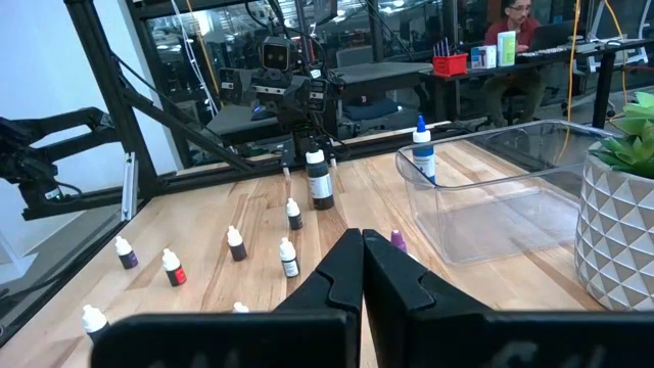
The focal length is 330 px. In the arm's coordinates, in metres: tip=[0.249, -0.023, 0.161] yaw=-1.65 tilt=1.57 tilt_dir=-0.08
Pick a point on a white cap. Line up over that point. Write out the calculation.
White cap: at (94, 320)
Going straight down, the gripper lands: below the image
Gap right in the image ≈ -0.270 m
Gap up in the image ≈ 0.158 m
Image right, in the arm's axes = (cos(yaw), sin(yaw)) = (cos(-1.65), sin(-1.65)) = (-0.079, -0.997)
Image up, in the arm's axes = (-sin(yaw), cos(yaw)) = (0.997, -0.079)
Move = gap right × image right + gap up × image up = -0.270 × (-0.079, -0.997) + 0.158 × (0.997, -0.079) = (0.179, 0.257) m
Target = tip + move = (0.249, -0.023) + (0.179, 0.257) = (0.428, 0.234) m
Length of the move = √(0.179² + 0.257²) = 0.313 m
Lined up to begin with (within 0.02 m)? 0.313 ≥ 0.02, so no
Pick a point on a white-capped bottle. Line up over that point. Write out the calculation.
White-capped bottle: at (287, 250)
Going straight down, the gripper lands: below the image
Gap right in the image ≈ -0.086 m
Gap up in the image ≈ 0.237 m
Image right, in the arm's axes = (cos(yaw), sin(yaw)) = (cos(-1.65), sin(-1.65)) = (-0.079, -0.997)
Image up, in the arm's axes = (-sin(yaw), cos(yaw)) = (0.997, -0.079)
Move = gap right × image right + gap up × image up = -0.086 × (-0.079, -0.997) + 0.237 × (0.997, -0.079) = (0.243, 0.067) m
Target = tip + move = (0.249, -0.023) + (0.243, 0.067) = (0.492, 0.044) m
Length of the move = √(0.243² + 0.067²) = 0.252 m
Lined up to begin with (within 0.02 m)? 0.252 ≥ 0.02, so no
